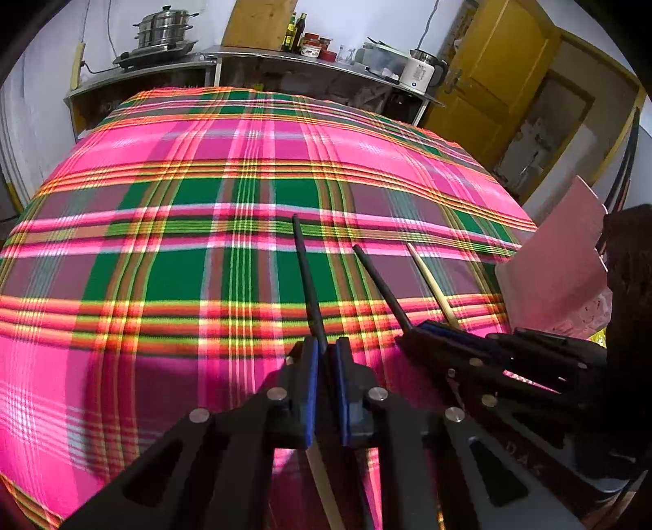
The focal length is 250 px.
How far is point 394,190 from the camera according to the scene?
0.745ft

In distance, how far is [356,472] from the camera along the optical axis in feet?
0.309

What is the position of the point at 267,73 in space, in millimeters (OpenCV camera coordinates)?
(-284, -1085, 963)

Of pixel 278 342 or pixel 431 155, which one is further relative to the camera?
pixel 431 155

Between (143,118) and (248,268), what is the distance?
305 millimetres

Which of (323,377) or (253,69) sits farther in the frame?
(253,69)

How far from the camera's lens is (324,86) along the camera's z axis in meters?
1.109

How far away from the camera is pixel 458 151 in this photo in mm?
458

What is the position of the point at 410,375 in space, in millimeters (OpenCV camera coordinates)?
(51, 55, 131)

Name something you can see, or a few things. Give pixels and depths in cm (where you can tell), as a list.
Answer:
- plaid tablecloth (195, 228): 14.7 cm
- steamer pot (162, 30)
- steel counter (273, 52)
- white kettle (419, 71)
- black chopstick (306, 277): 14.9 cm

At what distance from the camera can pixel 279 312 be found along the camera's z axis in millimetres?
132

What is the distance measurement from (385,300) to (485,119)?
1.807 metres

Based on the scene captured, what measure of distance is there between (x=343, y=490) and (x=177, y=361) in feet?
0.330

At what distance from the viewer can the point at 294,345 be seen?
124 millimetres

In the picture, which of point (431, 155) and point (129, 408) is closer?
point (129, 408)

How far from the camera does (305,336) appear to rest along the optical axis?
0.424ft

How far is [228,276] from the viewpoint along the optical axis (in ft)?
0.443

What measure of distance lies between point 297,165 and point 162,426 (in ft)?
0.715
